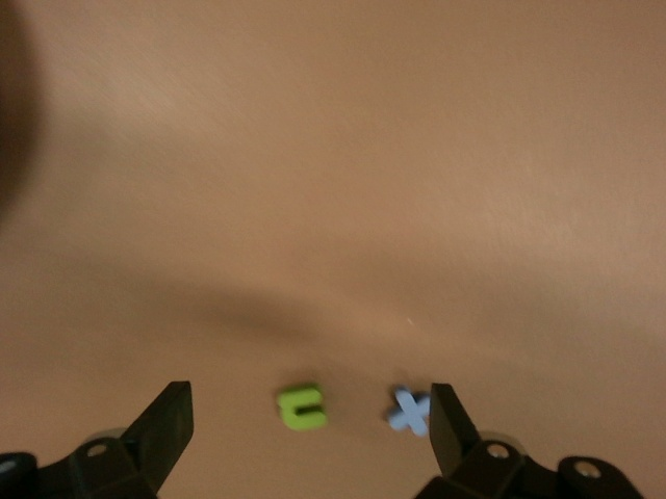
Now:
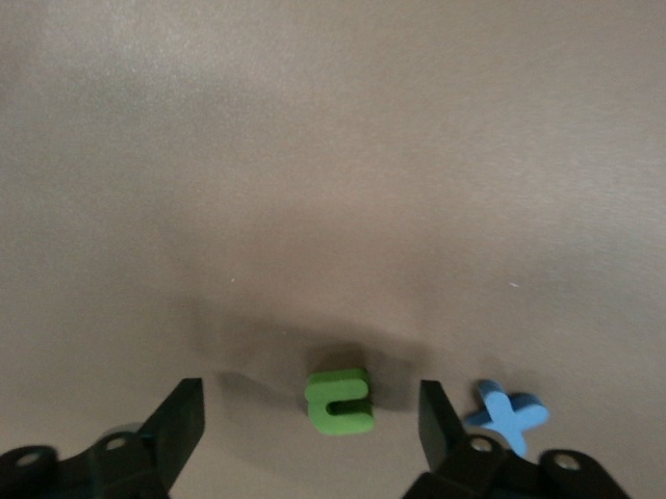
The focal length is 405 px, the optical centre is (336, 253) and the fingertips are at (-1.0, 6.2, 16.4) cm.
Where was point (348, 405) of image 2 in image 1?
[308, 408]
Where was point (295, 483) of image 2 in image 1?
[273, 468]
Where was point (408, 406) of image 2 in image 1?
[349, 407]
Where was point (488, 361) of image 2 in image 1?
[398, 371]
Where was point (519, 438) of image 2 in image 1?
[422, 422]
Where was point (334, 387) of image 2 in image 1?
[298, 396]
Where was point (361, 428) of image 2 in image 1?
[318, 424]
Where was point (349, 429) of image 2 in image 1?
[310, 426]
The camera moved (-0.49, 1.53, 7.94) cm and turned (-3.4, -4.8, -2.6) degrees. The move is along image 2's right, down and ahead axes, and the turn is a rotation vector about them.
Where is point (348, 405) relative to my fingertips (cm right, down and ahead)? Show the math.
In image 1: (308, 408)
Lens distortion: small
Corrected for the turn = (308, 408) rotated by (3.4, 4.8, 2.6) degrees = (336, 380)
Parallax in y = 380 - 405 = -25 px
Pixels from centre = 380 - 253 = 127 px
Depth = (focal length * move down - pixels from centre * move ahead) / parallax = (405 * 1.53 - 127 * 7.94) / (-25) = (619.65 - 1008.38) / (-25) = -388.73 / (-25) = 15.5 cm
Right of the camera = (x - centre x) * depth / focal length = (348 - 336) * 15.5 / 405 = 0.5 cm
Down from the camera = (y - centre y) * depth / focal length = (405 - 253) * 15.5 / 405 = 5.8 cm
From the fingertips = (right, down, depth) - fingertips = (0.5, 5.8, 15.5) - (-1.0, 6.2, 16.4) = (1.5, -0.4, -0.9) cm
Between the fingers? yes
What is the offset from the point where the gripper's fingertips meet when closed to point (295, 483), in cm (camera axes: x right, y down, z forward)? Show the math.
In image 1: (273, 468)
Lens distortion: small
Corrected for the turn = (273, 468) rotated by (3.4, 4.8, 2.6) degrees = (300, 434)
Parallax in y = 434 - 483 = -49 px
Pixels from centre = 434 - 253 = 181 px
Depth = (focal length * move down - pixels from centre * move ahead) / parallax = (405 * 1.53 - 181 * 7.94) / (-49) = (619.65 - 1437.14) / (-49) = -817.49 / (-49) = 16.7 cm
Right of the camera = (x - centre x) * depth / focal length = (295 - 336) * 16.7 / 405 = -1.7 cm
Down from the camera = (y - centre y) * depth / focal length = (483 - 253) * 16.7 / 405 = 9.5 cm
From the fingertips = (right, down, depth) - fingertips = (-1.7, 9.5, 16.7) - (-1.0, 6.2, 16.4) = (-0.7, 3.3, 0.3) cm
Between the fingers? no
